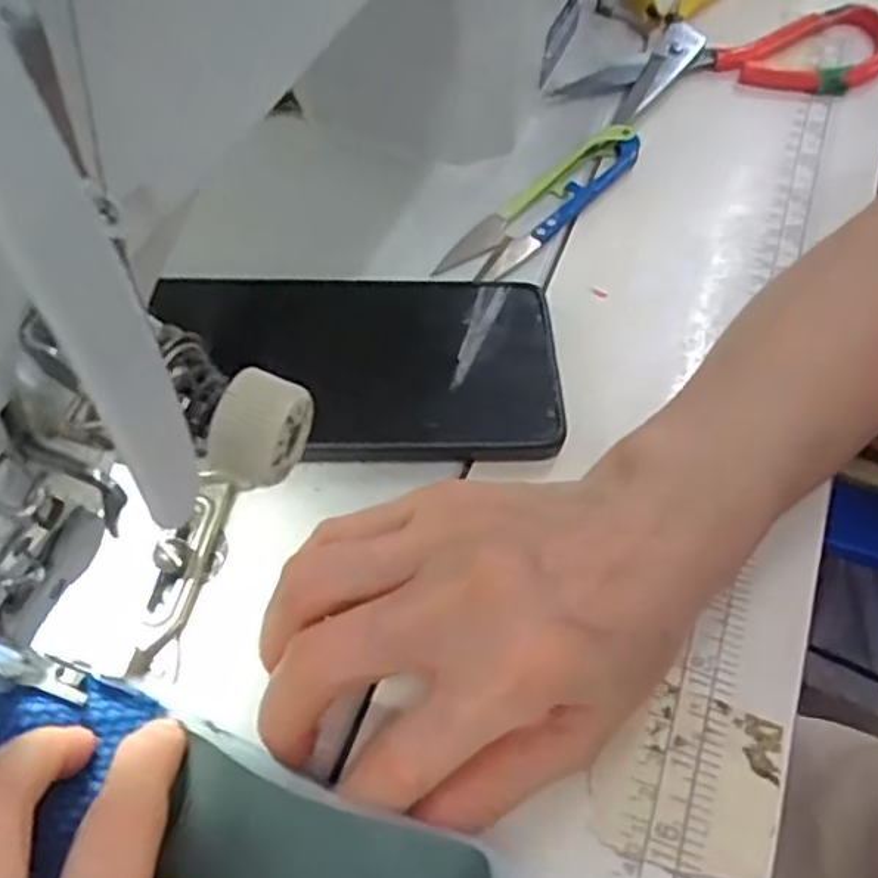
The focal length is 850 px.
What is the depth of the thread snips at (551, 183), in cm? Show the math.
Edge pixels: (437, 276), (621, 125)
True span ≈ 10.3 cm
Span in pixels = √((621 − 437)² + (276 − 125)²) = 238 px
Depth = focal length × true span ÷ span in pixels = 850 × 10.3 ÷ 238 = 36.8 cm
